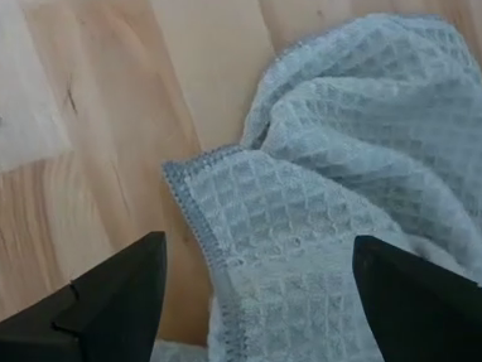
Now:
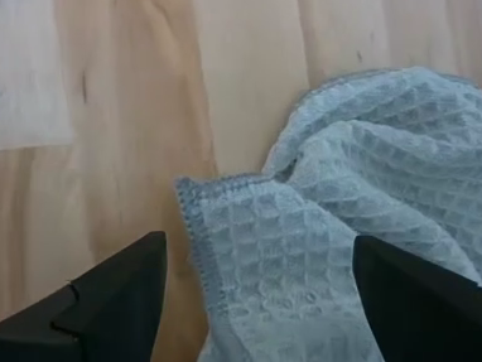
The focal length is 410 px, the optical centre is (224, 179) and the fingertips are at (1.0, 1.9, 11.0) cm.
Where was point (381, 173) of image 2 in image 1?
[353, 119]
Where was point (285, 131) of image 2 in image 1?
[255, 101]
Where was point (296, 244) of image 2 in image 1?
[275, 200]
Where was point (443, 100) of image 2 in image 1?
[397, 43]
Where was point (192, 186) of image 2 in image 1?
[175, 167]
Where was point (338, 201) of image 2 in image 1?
[310, 154]
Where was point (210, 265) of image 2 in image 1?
[204, 230]
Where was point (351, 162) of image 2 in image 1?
[319, 116]
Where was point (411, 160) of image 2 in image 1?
[376, 104]
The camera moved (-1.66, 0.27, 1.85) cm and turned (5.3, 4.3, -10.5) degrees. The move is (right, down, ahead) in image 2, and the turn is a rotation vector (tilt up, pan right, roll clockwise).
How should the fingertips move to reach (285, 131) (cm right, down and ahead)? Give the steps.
In image 1: (255, 101)
Lens distortion: small
With the camera's turn undone = (255, 101) rotated by (-5.3, -4.3, 10.5) degrees = (234, 144)
Parallax in x = 234 - 285 = -51 px
Pixels from centre = 234 - 224 = 10 px
Depth = (focal length * move right - pixels from centre * move ahead) / parallax = (410 * (-1.66) - 10 * 1.85) / (-51) = (-680.6 - 18.5) / (-51) = -699.1 / (-51) = 13.7 cm
Right of the camera = (x - centre x) * depth / focal length = (285 - 224) * 13.7 / 410 = 2.0 cm
Down from the camera = (y - centre y) * depth / focal length = (131 - 179) * 13.7 / 410 = -1.6 cm
Offset = (right, down, depth) - fingertips = (2.0, -1.6, 13.7) - (1.0, 1.9, 11.0) = (1.0, -3.5, 2.7) cm
Is that point where the fingertips would close? no
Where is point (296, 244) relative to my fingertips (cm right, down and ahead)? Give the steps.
In image 1: (275, 200)
Lens distortion: small
With the camera's turn undone = (275, 200) rotated by (-5.3, -4.3, 10.5) degrees = (236, 244)
Parallax in x = 236 - 296 = -60 px
Pixels from centre = 236 - 224 = 12 px
Depth = (focal length * move right - pixels from centre * move ahead) / parallax = (410 * (-1.66) - 12 * 1.85) / (-60) = (-680.6 - 22.2) / (-60) = -702.8 / (-60) = 11.7 cm
Right of the camera = (x - centre x) * depth / focal length = (296 - 224) * 11.7 / 410 = 2.1 cm
Down from the camera = (y - centre y) * depth / focal length = (244 - 179) * 11.7 / 410 = 1.9 cm
Offset = (right, down, depth) - fingertips = (2.1, 1.9, 11.7) - (1.0, 1.9, 11.0) = (1.1, 0.0, 0.7) cm
Is that point where the fingertips would close? maybe
